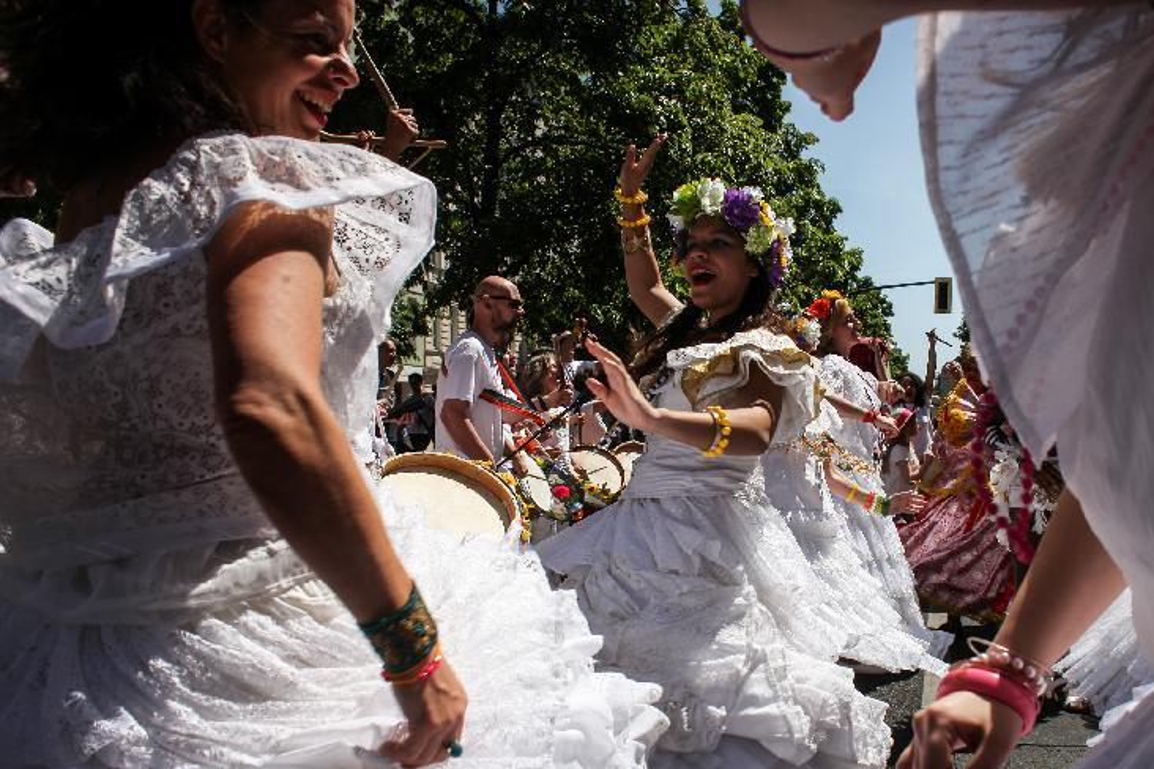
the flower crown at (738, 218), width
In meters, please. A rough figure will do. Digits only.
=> 0.2
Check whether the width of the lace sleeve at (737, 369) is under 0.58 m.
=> yes
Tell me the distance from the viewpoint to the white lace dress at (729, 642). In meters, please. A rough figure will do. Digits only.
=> 3.8
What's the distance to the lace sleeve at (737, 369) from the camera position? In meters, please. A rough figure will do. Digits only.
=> 4.0
